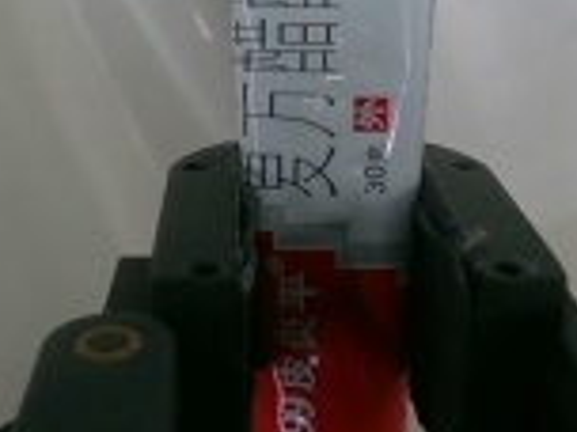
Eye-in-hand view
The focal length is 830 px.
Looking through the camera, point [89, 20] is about 16.0 cm away.
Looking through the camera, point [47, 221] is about 17.6 cm away.
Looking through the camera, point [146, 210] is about 17.4 cm away.
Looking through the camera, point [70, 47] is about 16.2 cm away.
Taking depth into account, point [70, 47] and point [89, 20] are 0.7 cm apart.
